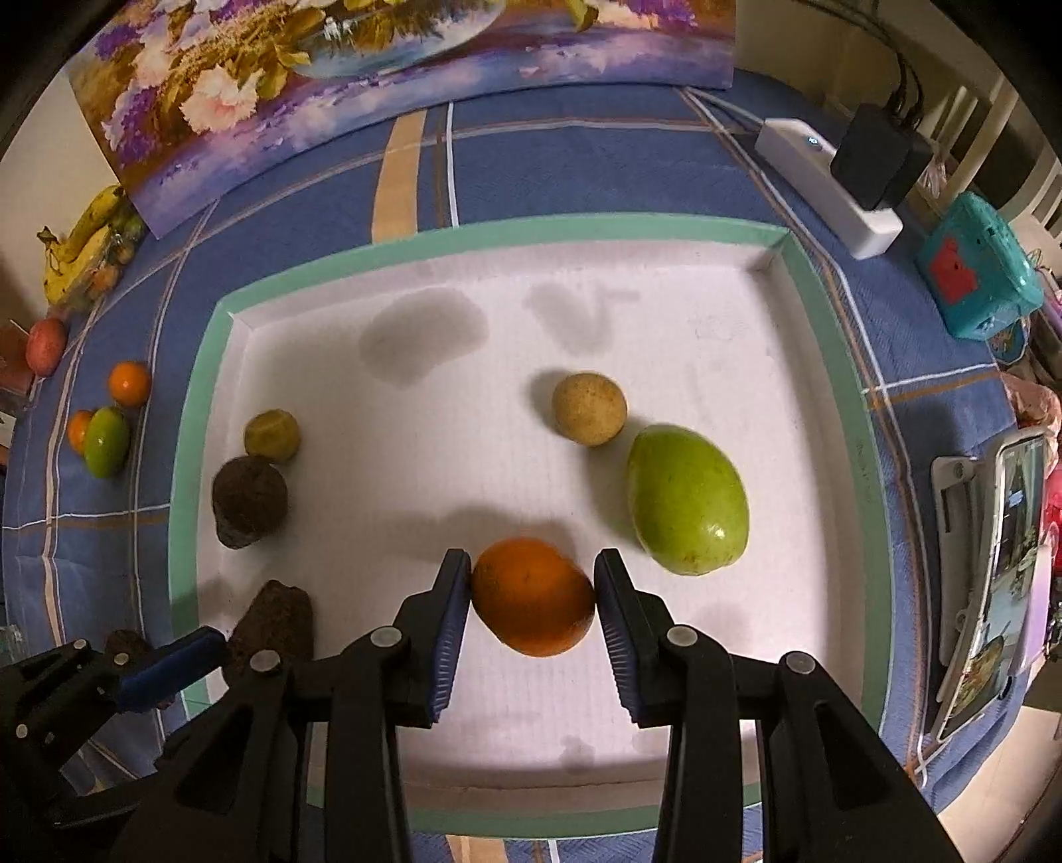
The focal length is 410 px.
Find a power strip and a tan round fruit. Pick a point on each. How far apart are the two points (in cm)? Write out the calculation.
Power strip: pixel (829, 187), depth ≈ 15.7 cm
Tan round fruit: pixel (589, 407), depth ≈ 13.3 cm
Difference across the image ≈ 22.3 cm
Depth difference = 15.7 - 13.3 = 2.4 cm
Total distance = √(difference across the image² + depth difference²) = √(22.3² + 2.4²) = 22.4 cm
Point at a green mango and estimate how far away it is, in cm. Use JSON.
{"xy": [686, 508], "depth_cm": 10.9}
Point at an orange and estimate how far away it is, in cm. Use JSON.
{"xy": [535, 597], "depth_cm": 9.9}
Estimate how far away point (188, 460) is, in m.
0.143
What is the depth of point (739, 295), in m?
0.162
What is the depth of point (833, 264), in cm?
16.0
